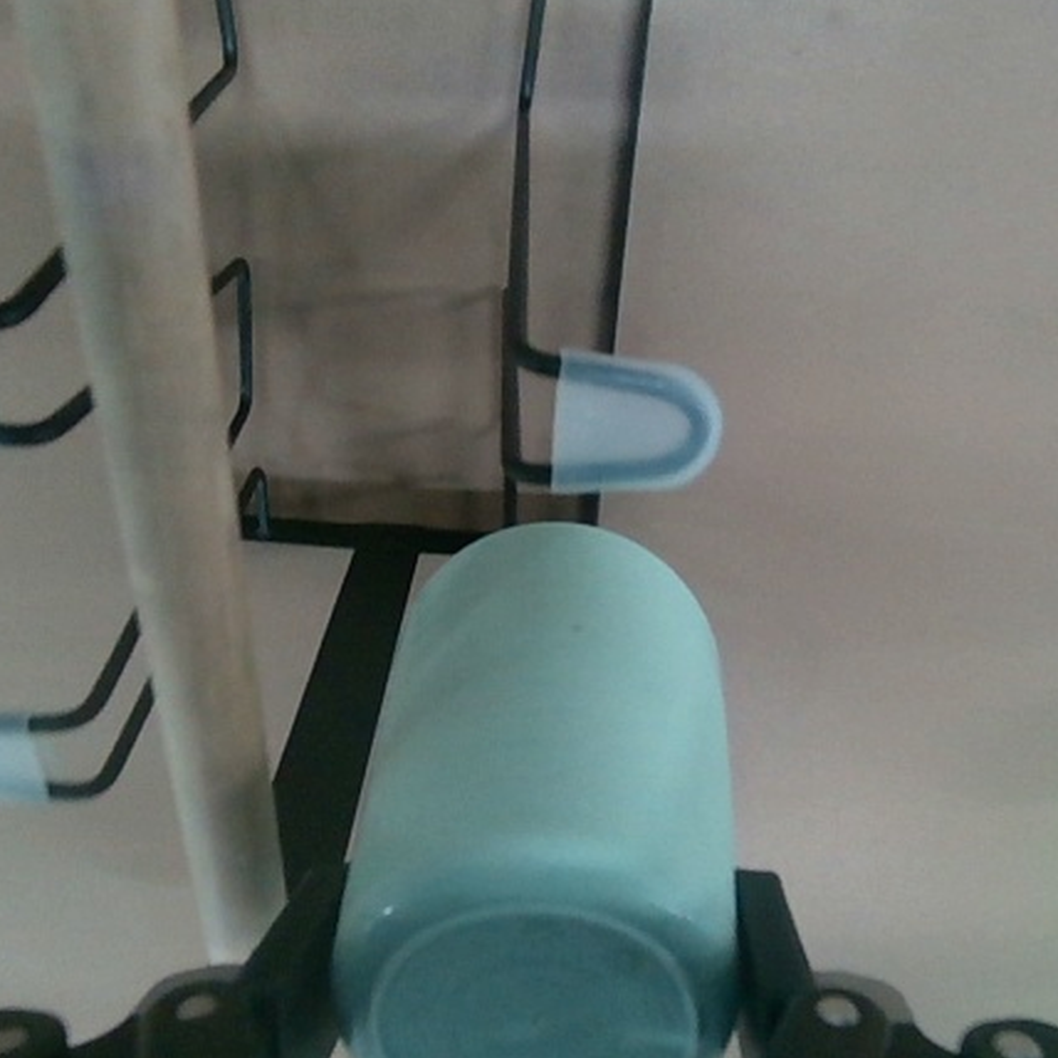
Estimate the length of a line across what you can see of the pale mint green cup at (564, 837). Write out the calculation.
True size ~ 5.4 cm
Edge pixels: (354, 837), (732, 837)
Apparent size = 732 - 354 = 378 px
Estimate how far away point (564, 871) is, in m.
0.117
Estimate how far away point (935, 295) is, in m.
0.281
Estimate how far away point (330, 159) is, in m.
0.253
